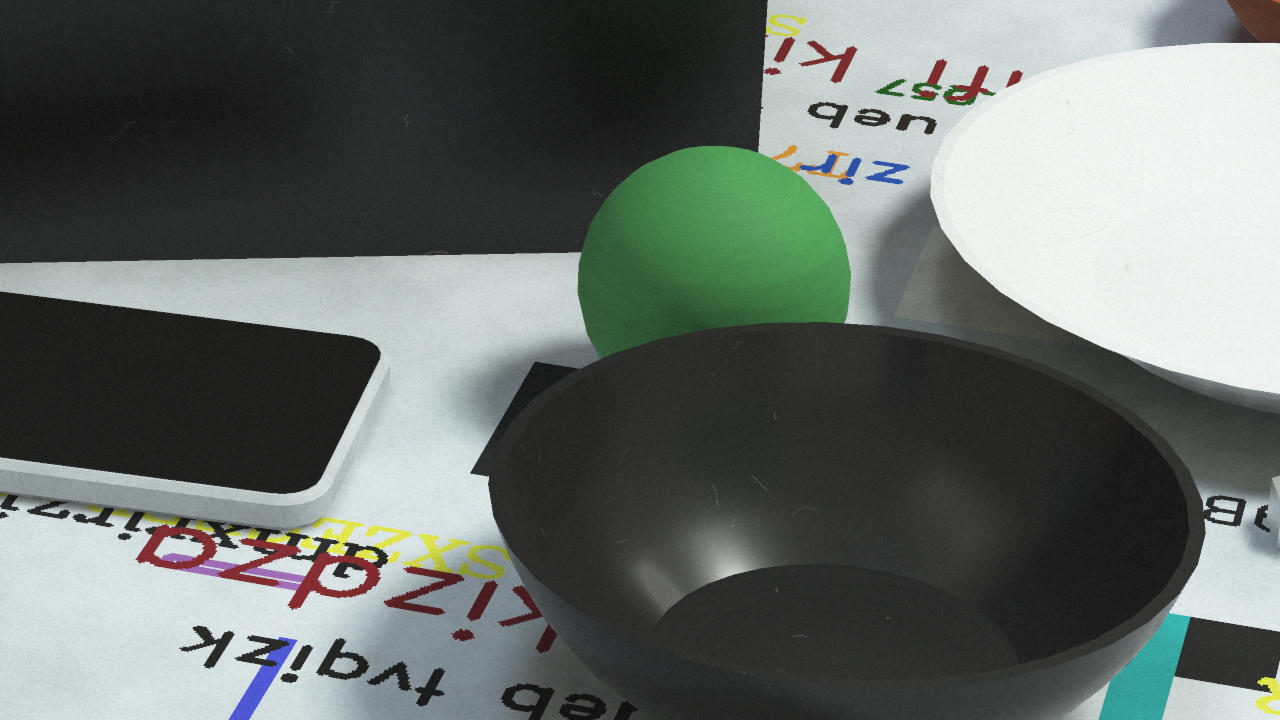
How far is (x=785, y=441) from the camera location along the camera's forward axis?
88.1cm

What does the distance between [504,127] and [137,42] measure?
0.083m

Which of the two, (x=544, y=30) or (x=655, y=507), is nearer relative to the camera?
(x=655, y=507)

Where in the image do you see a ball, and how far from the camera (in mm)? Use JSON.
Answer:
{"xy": [709, 250], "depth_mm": 897}

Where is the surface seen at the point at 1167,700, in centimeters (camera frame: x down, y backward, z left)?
(6.5, -84.5, -10.0)

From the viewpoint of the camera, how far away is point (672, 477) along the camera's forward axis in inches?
34.30

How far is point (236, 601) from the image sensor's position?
0.861 m

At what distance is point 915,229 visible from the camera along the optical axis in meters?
1.012

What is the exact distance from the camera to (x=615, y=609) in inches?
33.31

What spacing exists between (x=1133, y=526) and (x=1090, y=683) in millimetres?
61

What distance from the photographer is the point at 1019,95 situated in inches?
40.27

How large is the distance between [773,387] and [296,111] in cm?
14.8

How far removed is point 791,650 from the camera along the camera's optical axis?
0.847 meters

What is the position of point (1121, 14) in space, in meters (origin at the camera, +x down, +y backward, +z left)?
(-0.087, -1.122, -0.121)

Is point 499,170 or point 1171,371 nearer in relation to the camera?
point 1171,371

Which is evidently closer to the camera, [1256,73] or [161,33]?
[161,33]

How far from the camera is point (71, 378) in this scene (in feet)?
3.014

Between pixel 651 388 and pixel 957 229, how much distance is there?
11.8 centimetres
